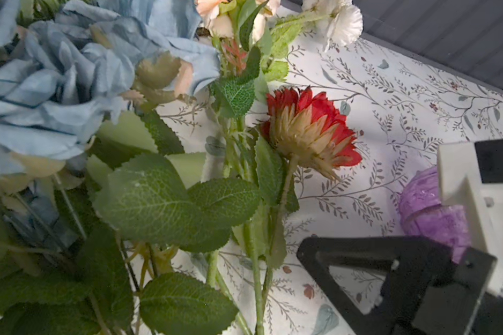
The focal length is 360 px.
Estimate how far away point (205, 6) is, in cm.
31.0
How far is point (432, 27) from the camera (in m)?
0.559
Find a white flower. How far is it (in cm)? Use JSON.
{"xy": [340, 28], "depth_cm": 39.6}
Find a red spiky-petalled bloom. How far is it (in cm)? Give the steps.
Pixel: (308, 133)
Edges: (274, 92), (340, 167)
Apparent size = √((340 − 274)² + (167 − 92)²) = 100 px
Actual size ≈ 8.5 cm
Depth = focal length × actual size ÷ apparent size = 360 × 8.5 ÷ 100 = 30.6 cm
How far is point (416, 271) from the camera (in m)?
0.197
